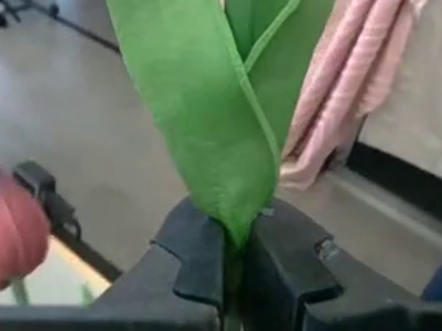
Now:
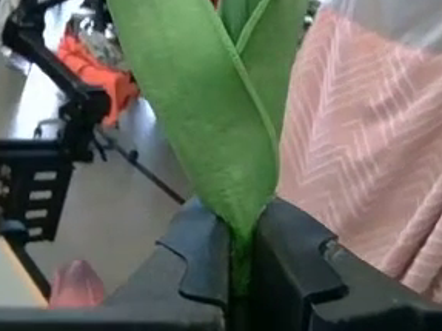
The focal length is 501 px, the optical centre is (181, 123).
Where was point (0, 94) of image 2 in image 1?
out of view
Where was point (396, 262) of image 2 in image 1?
[331, 66]
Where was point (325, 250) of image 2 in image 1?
on the gripper
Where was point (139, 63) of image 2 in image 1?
moved
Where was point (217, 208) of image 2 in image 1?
on the gripper
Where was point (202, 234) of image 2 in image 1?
on the gripper
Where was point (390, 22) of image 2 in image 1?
out of view
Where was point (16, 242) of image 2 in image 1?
out of view
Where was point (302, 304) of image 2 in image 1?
on the gripper
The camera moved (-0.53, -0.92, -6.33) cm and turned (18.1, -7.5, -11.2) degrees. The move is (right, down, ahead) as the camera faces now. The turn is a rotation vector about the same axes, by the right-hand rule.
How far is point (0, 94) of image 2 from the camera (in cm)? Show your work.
In image 1: out of view, so can't triangulate
Estimated depth ≈ 358.4 cm
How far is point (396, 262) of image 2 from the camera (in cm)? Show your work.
In image 1: (331, 66)
Lens distortion: small
With the camera's turn undone = (331, 66) rotated by (-18.1, 7.5, 11.2) degrees = (403, 266)
Shift in x = 403 − 396 = 7 px, too small to triangulate
Estimated depth ≈ 179.4 cm
